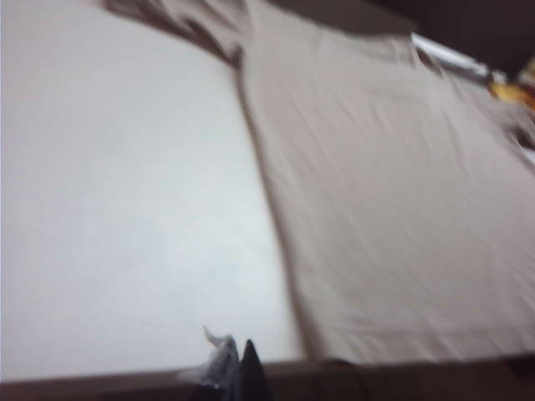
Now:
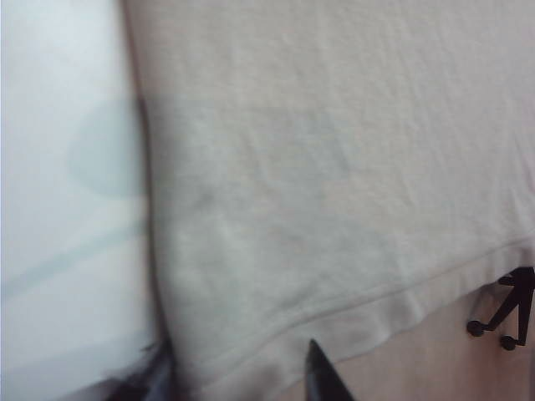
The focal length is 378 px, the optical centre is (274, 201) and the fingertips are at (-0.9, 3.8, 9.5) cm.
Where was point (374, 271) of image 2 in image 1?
[412, 321]
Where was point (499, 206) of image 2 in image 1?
[511, 302]
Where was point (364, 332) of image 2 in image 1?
[413, 350]
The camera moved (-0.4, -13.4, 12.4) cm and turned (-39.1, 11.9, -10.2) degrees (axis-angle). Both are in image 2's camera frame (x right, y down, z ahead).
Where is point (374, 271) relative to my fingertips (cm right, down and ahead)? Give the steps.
Same point in image 1: (412, 321)
Lens distortion: small
Without the rotation = (412, 321) rotated by (39.1, -11.9, 10.2) degrees = (328, 69)
Parallax in y = 69 - 271 = -202 px
Pixels from centre = 69 - 201 = -132 px
Depth = (focal length × move down - pixels from centre × move ahead) / parallax = (378 × (-13.4) - (-132) × 12.4) / (-202) = (-5065.2 - (-1636.8)) / (-202) = -3428.4 / (-202) = 17.0 cm
Right of the camera = (x - centre x) × depth / focal length = (374 - 274) × 17.0 / 378 = 4.5 cm
Down from the camera = (y - centre y) × depth / focal length = (271 - 201) × 17.0 / 378 = 3.1 cm
From the fingertips = (right, down, depth) - fingertips = (4.5, 3.1, 17.0) - (-0.9, 3.8, 9.5) = (5.4, -0.7, 7.5) cm
Between the fingers? no
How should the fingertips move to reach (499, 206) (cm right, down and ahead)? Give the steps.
Same point in image 1: (511, 302)
Lens distortion: small
Without the rotation = (511, 302) rotated by (39.1, -11.9, 10.2) degrees = (419, 68)
Parallax in y = 68 - 206 = -138 px
Pixels from centre = 68 - 201 = -133 px
Depth = (focal length × move down - pixels from centre × move ahead) / parallax = (378 × (-13.4) - (-133) × 12.4) / (-138) = (-5065.2 - (-1649.2)) / (-138) = -3416 / (-138) = 24.8 cm
Right of the camera ≈ 14.6 cm
Down from the camera ≈ 0.3 cm
From the fingertips = (right, down, depth) - fingertips = (14.6, 0.3, 24.8) - (-0.9, 3.8, 9.5) = (15.5, -3.5, 15.3) cm
Between the fingers? no
